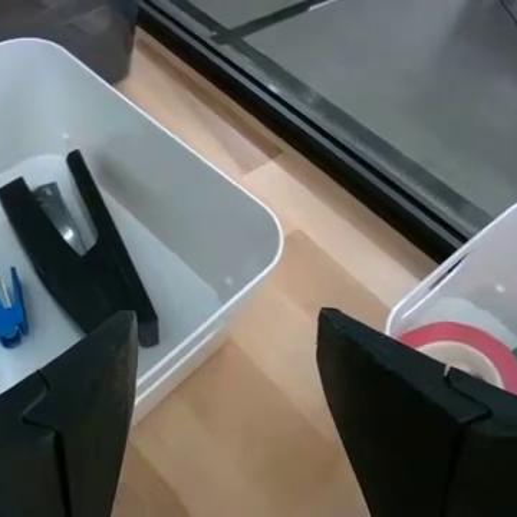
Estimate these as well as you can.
Q: Does the gripper move toward the black stapler seen at <81, 252> when it travels right?
A: No
Q: To bring the black stapler seen at <81, 252> to the white bin seen at <230, 216>, should the robot move it toward the left or the right side of the image?
A: Right
